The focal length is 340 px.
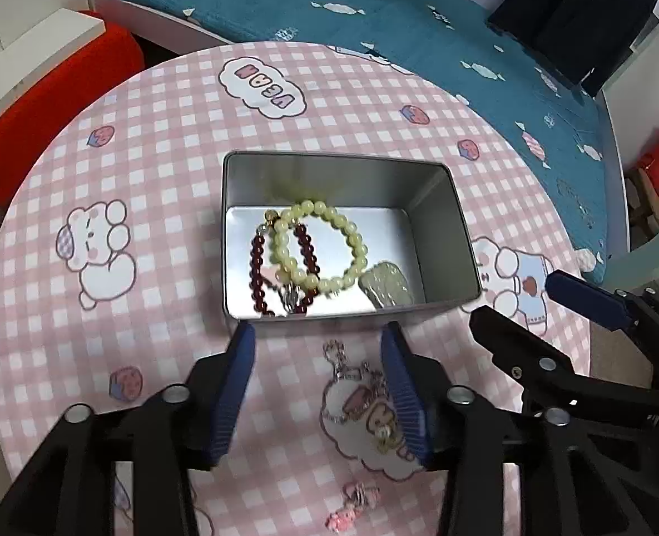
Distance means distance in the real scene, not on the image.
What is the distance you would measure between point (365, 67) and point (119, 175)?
10.81 inches

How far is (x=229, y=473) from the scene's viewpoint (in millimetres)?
180

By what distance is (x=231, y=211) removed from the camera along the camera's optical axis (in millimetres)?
235

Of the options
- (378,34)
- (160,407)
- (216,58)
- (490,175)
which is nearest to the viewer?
(160,407)

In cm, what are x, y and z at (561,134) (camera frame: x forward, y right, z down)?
(89.2, 79.3, -43.1)

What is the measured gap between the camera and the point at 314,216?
250 millimetres

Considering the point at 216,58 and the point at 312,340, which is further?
the point at 216,58

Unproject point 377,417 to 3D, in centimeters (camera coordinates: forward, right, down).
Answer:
(21.6, 3.3, 10.2)

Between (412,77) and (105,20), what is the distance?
1.19 meters

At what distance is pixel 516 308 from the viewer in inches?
10.73

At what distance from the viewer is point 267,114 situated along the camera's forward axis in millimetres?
274

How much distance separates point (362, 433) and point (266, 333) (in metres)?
0.09

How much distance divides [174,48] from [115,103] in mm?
810

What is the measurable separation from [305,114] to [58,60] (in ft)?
3.05

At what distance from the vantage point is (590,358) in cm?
28.1

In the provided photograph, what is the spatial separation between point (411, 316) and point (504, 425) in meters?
0.13

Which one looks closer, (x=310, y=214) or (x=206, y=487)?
(x=206, y=487)

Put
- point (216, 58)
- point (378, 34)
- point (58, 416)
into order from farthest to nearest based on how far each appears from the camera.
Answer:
1. point (378, 34)
2. point (216, 58)
3. point (58, 416)

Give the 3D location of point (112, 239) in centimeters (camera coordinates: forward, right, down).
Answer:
(20.7, -15.4, -1.8)

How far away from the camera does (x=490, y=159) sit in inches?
12.89

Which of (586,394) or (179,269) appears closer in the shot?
(586,394)

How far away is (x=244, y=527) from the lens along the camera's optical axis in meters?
0.17

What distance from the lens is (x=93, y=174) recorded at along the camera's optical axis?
0.22m
